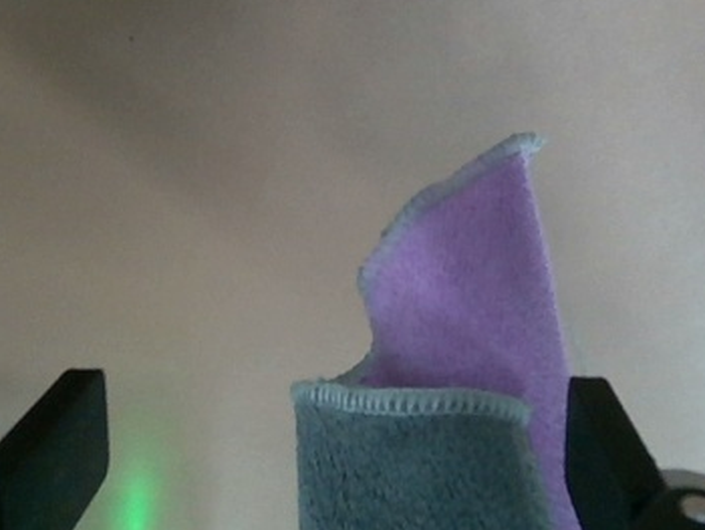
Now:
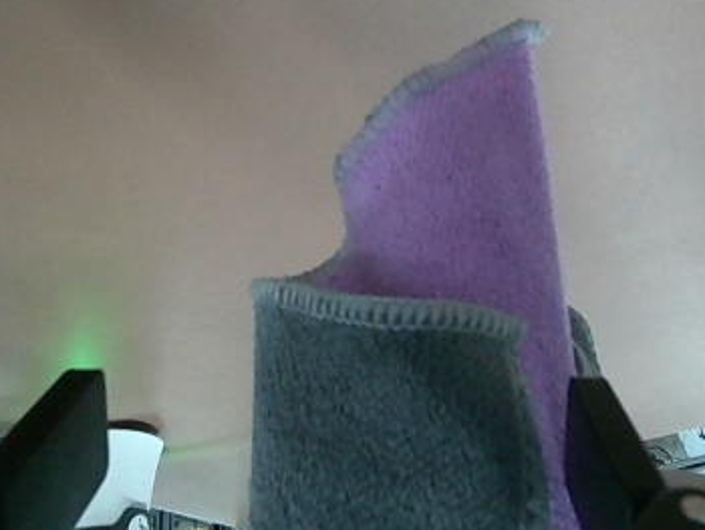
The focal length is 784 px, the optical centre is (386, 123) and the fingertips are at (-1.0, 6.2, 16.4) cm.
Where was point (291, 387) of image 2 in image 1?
[329, 477]
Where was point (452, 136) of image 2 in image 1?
[456, 243]
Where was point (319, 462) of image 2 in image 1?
out of view
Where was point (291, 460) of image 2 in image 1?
out of view
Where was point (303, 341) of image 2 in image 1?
[337, 434]
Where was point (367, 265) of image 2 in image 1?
[392, 364]
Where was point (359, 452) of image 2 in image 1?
out of view
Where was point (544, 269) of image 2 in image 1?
[546, 356]
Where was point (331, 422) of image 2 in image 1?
[366, 505]
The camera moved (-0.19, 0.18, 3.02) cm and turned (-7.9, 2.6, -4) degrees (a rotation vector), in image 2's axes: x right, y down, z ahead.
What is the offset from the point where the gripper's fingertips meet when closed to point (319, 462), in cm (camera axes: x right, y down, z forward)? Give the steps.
In image 1: out of view, so can't triangulate
Estimated depth ≈ 17.6 cm
Right of the camera = (x − centre x) × depth / focal length = (319 − 386) × 17.6 / 784 = -1.5 cm
Down from the camera = (y − centre y) × depth / focal length = (462 − 123) × 17.6 / 784 = 7.6 cm
From the fingertips = (right, down, depth) − fingertips = (-1.5, 7.6, 17.6) − (-1.0, 6.2, 16.4) = (-0.5, 1.4, 1.2) cm
Between the fingers? maybe
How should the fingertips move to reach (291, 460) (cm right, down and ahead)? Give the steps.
In image 1: out of view, so can't triangulate
Estimated depth ≈ 18.0 cm
Right of the camera = (x − centre x) × depth / focal length = (291 − 386) × 18.0 / 784 = -2.2 cm
Down from the camera = (y − centre y) × depth / focal length = (460 − 123) × 18.0 / 784 = 7.7 cm
From the fingertips = (right, down, depth) − fingertips = (-2.2, 7.7, 18.0) − (-1.0, 6.2, 16.4) = (-1.2, 1.5, 1.6) cm
Between the fingers? maybe
